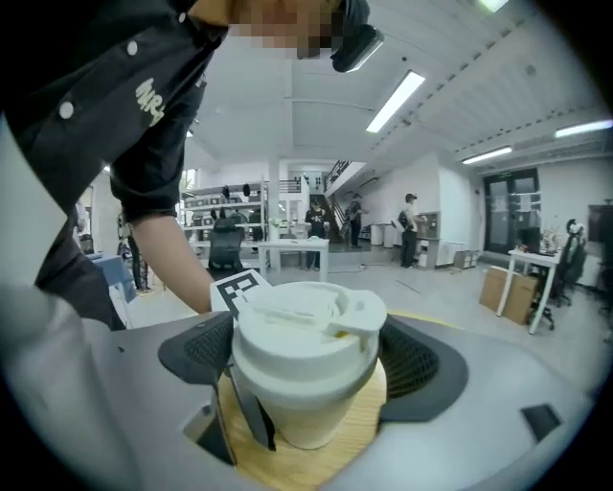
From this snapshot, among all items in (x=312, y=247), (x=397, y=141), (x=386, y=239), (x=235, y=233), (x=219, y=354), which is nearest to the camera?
(x=219, y=354)

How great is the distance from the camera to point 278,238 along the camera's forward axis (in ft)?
6.341

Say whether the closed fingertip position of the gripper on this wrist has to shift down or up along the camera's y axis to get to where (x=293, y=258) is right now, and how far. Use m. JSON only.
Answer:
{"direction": "down", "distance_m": 0.328}

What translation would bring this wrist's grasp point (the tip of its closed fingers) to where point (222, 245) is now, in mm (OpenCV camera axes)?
(-1132, -12, 1765)

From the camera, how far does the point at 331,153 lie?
3.191 meters

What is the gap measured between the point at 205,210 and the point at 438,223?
5.279 metres

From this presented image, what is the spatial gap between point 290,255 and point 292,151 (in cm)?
256.3

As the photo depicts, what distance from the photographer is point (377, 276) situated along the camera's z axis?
2634mm

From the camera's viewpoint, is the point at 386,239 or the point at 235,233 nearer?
the point at 235,233

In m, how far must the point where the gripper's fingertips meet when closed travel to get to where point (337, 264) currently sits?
3.626

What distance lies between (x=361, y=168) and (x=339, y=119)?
1.971m

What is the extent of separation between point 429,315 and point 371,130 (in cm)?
270.8

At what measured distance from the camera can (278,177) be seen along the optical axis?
327.3 centimetres

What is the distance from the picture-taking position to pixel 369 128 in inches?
71.07

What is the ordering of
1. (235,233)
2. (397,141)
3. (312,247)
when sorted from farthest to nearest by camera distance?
(397,141) > (235,233) > (312,247)

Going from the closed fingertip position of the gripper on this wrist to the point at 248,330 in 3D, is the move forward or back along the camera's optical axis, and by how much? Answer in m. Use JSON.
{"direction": "back", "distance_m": 0.048}

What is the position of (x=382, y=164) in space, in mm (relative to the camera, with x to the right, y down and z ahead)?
(2292, -2297, 3627)

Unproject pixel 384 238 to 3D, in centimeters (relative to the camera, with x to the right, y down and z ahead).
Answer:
(251.1, -14.9, 418.3)

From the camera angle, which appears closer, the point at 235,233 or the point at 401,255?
the point at 235,233

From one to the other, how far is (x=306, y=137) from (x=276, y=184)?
1.284m

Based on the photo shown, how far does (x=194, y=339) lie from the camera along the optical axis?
0.174ft

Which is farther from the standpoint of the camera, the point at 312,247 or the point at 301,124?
the point at 301,124

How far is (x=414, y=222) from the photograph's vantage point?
3.021 m

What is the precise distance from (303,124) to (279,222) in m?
2.086

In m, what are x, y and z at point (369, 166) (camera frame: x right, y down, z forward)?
(1.867, -2.201, 3.670)

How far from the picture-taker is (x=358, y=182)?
17.375ft

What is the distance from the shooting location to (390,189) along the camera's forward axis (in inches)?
161.53
